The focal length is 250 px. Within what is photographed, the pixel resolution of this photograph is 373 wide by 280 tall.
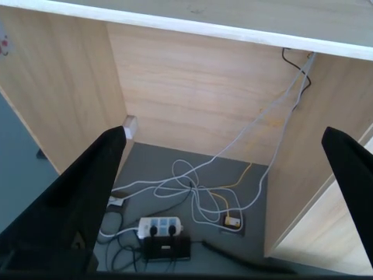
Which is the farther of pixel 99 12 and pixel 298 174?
pixel 298 174

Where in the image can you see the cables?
(192, 183)

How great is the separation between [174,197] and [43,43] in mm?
811

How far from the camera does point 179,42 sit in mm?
919

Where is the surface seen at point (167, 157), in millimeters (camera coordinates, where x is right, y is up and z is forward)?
(-93, -92, 1354)

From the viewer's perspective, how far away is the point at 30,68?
2.086 feet

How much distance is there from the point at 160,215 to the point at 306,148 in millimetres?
709

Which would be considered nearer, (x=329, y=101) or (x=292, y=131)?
(x=329, y=101)

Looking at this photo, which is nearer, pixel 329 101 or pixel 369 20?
pixel 369 20

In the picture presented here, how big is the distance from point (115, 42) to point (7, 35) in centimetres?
44.9

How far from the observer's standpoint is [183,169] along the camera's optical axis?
1.31 m

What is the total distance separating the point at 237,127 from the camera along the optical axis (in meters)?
1.17

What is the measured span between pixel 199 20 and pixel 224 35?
0.128 ft

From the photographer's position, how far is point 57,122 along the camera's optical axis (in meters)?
0.77

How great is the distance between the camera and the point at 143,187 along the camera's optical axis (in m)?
1.26

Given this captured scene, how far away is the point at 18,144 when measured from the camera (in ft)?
4.58

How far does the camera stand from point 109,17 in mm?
368

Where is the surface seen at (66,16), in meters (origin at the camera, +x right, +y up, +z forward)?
(-0.321, 0.332, 0.735)
